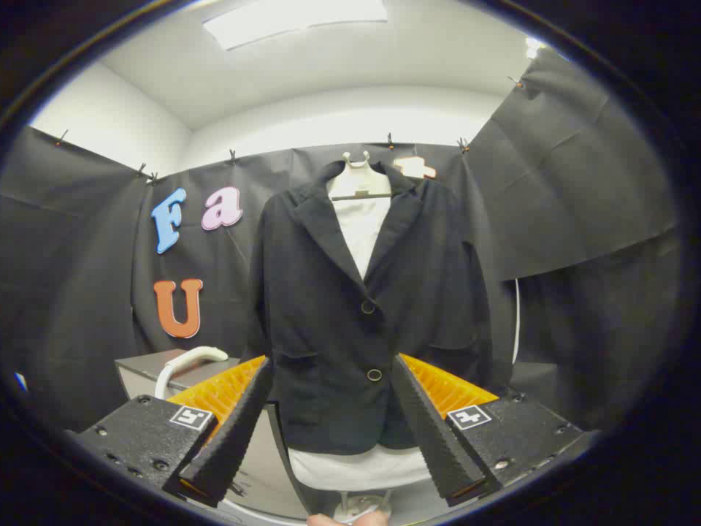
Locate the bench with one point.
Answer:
(143, 369)

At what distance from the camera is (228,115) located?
1198mm

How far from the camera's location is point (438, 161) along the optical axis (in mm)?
957

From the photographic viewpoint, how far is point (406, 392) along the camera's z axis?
0.357 ft

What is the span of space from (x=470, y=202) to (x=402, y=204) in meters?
0.714

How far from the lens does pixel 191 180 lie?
919 millimetres

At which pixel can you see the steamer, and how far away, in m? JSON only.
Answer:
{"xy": [190, 361], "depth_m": 0.477}

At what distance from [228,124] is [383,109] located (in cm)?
99.6

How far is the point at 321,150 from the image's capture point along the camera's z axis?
37.26 inches

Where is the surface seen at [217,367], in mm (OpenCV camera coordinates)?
(-357, 328, 502)

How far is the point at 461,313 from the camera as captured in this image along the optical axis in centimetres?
34.5

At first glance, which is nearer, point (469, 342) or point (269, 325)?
point (469, 342)

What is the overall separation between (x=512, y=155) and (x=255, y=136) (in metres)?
1.276

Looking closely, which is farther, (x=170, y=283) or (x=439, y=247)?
(x=170, y=283)

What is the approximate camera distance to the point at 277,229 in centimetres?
42.3

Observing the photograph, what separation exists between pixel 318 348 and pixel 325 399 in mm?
98

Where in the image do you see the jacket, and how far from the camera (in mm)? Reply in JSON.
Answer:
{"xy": [366, 307], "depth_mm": 355}

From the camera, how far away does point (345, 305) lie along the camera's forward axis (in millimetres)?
361

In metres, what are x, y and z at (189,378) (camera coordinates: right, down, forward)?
(-0.366, 0.308, 0.380)
